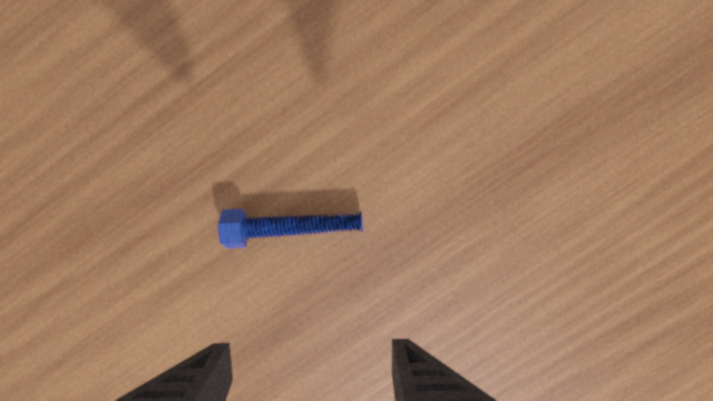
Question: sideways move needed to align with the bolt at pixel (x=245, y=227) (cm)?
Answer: Estimate: 2.8 cm to the left.

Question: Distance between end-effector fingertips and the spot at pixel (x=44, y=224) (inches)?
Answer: That's about 4.9 in.

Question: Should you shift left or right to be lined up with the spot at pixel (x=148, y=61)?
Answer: Left, that's it.

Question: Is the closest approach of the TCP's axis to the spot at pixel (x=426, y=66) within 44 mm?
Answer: Nope

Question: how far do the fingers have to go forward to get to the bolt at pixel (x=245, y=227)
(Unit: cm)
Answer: Around 5.9 cm to go.

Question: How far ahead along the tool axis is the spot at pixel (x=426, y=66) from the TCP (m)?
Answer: I'd say 0.071 m.

